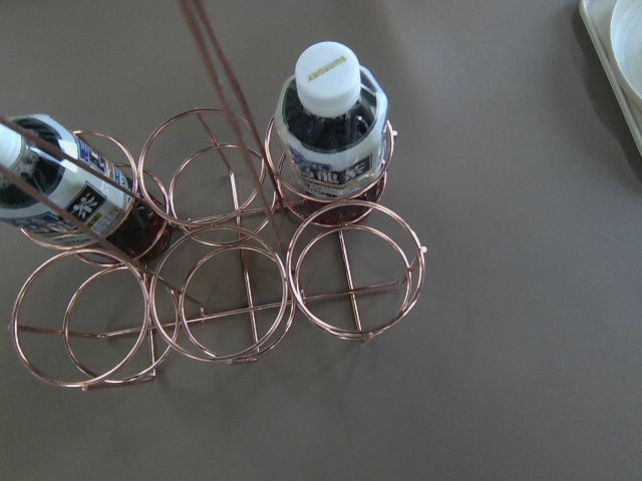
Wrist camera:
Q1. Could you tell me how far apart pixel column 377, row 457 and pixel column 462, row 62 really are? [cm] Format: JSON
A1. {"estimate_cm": 36.9}

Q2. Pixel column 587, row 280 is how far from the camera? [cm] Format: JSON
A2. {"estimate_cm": 39.9}

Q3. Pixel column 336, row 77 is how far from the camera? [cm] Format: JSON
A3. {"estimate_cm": 21.5}

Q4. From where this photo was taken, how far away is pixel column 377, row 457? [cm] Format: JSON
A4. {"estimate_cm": 36.9}

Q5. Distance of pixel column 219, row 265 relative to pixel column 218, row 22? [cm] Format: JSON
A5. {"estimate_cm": 25.5}

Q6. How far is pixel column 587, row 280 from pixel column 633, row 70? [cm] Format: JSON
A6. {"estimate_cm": 21.1}

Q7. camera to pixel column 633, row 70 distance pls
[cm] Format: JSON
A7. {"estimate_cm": 44.0}

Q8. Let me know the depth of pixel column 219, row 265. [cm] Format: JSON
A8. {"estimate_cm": 41.5}

